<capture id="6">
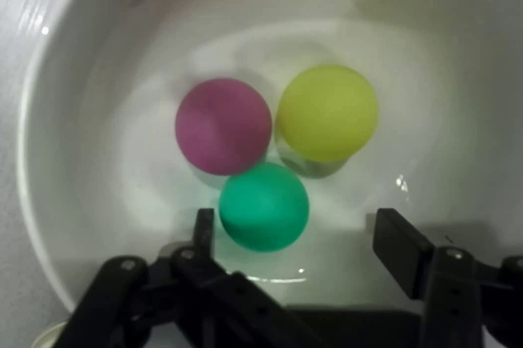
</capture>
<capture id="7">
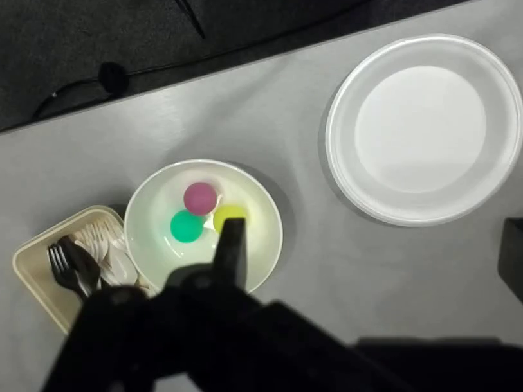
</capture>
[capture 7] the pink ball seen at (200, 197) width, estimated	3.9 cm
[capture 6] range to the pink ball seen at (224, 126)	13.5 cm
